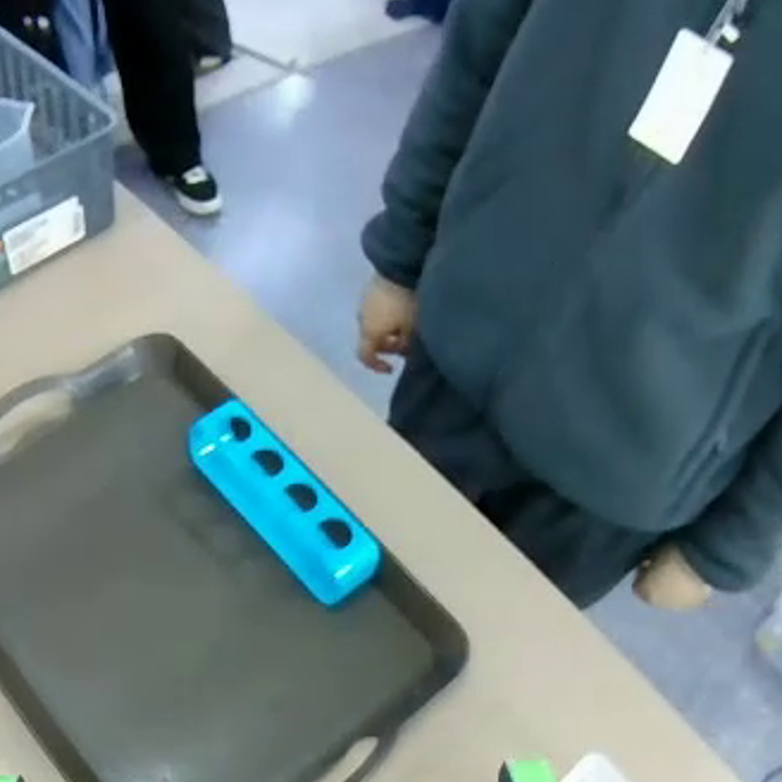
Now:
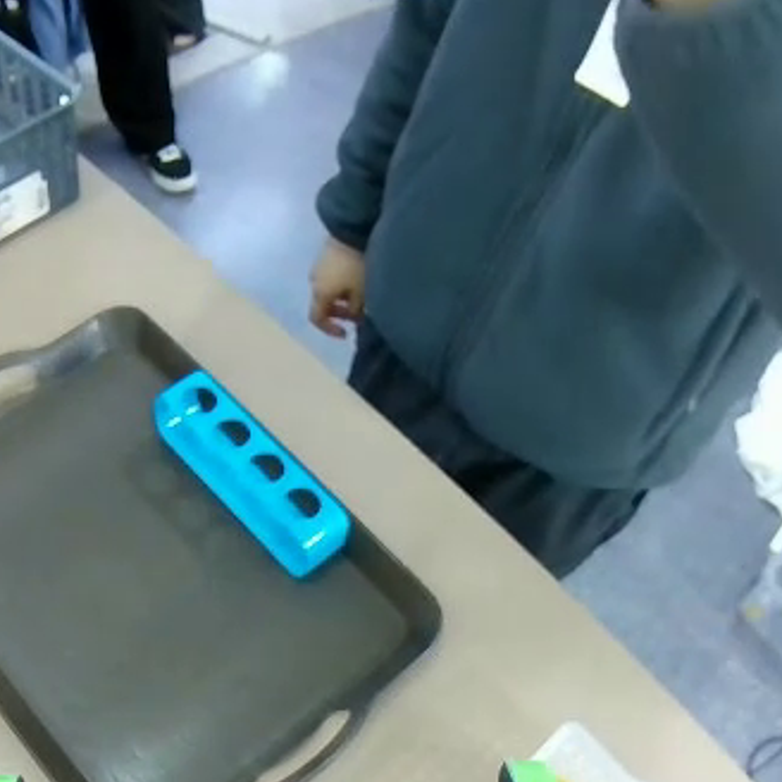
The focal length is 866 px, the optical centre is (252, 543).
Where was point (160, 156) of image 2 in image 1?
[186, 177]
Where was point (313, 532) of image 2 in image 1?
[344, 562]
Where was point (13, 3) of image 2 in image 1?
[44, 22]
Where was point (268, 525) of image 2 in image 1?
[300, 554]
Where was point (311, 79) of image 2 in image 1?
[337, 103]
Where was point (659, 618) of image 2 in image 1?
[674, 648]
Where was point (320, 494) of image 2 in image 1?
[352, 525]
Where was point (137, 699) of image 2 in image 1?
[167, 723]
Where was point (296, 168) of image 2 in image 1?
[323, 192]
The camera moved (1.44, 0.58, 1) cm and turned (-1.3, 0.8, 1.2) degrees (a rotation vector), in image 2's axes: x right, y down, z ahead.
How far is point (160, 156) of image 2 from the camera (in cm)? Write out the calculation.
In image 1: (186, 177)
Lens distortion: too large to triangulate
Depth: about 203.1 cm
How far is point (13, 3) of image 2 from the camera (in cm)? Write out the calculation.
In image 1: (44, 22)
Lens distortion: too large to triangulate
Depth: about 149.6 cm
